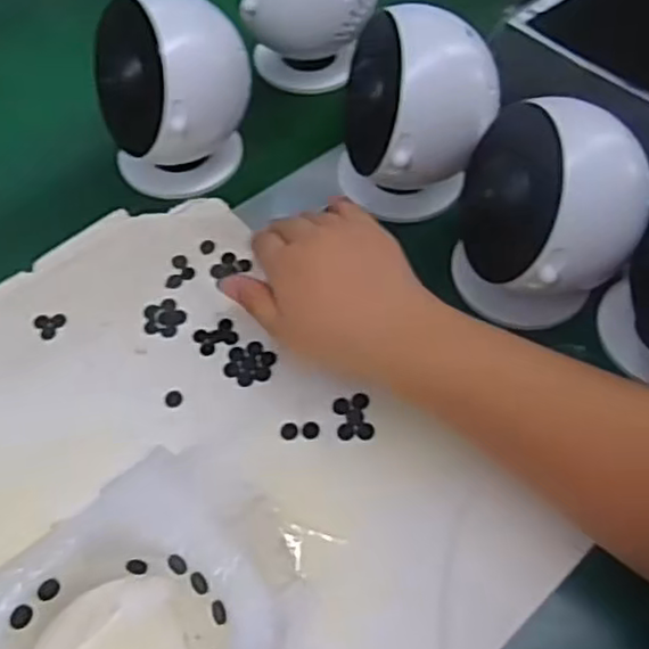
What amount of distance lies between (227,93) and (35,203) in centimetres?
79.0

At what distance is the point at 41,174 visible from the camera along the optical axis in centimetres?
116.9

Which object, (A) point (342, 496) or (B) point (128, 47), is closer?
(A) point (342, 496)

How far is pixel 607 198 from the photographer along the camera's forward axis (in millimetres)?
384

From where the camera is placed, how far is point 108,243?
1.599ft

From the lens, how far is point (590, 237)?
38.7 centimetres

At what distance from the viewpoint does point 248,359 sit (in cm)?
44.4

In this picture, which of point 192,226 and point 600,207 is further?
point 192,226

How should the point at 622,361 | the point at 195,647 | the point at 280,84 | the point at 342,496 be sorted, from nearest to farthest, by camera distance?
1. the point at 195,647
2. the point at 342,496
3. the point at 622,361
4. the point at 280,84

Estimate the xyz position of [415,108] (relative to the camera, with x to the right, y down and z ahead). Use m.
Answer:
(0.051, -0.123, 0.424)

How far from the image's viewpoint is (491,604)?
1.204ft

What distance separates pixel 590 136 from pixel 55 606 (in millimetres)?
354

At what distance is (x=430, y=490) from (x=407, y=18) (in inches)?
10.46

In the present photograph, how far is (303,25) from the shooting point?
0.528m

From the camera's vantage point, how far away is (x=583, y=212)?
379mm

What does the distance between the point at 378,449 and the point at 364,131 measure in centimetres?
19.5

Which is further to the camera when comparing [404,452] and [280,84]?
[280,84]

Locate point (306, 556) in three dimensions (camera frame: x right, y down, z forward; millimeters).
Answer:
(-9, 115, 376)

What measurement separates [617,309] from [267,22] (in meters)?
0.308

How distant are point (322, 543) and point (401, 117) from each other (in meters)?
0.236

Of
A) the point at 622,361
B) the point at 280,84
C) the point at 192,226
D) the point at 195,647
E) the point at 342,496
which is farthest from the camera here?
the point at 280,84

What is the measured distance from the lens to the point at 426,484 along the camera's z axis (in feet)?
1.304

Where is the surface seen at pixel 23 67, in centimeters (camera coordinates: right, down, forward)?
(-43.6, -37.2, 109.1)
